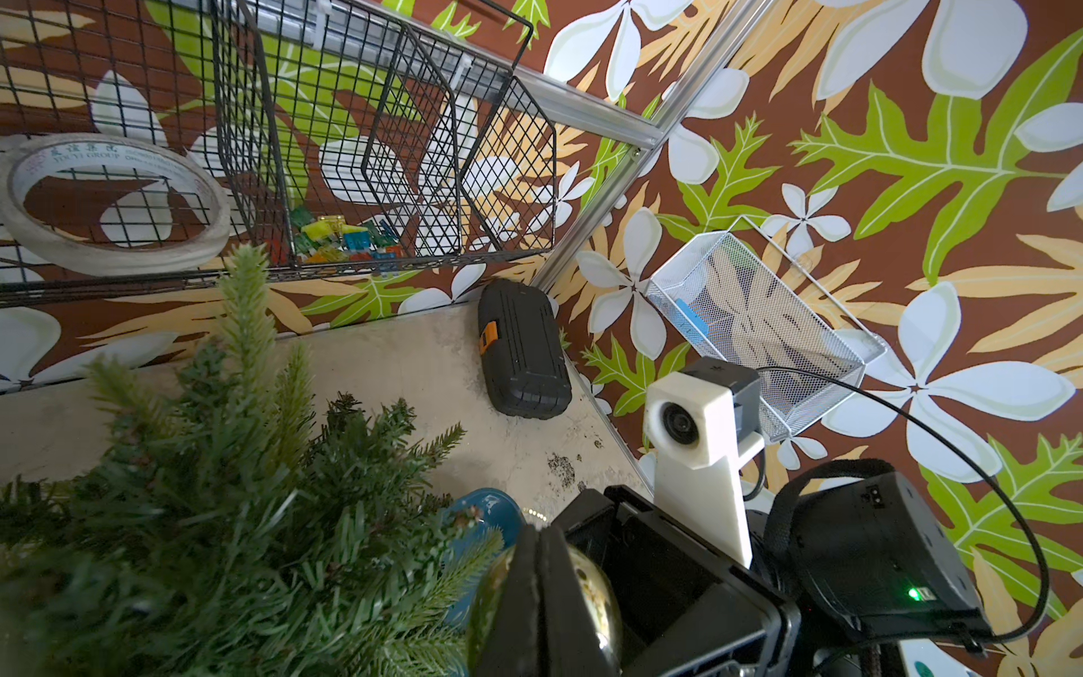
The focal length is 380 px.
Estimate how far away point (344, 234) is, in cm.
29.5
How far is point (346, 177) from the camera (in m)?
0.39
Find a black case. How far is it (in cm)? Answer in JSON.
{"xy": [528, 384], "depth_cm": 60.7}
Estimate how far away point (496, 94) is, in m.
0.37
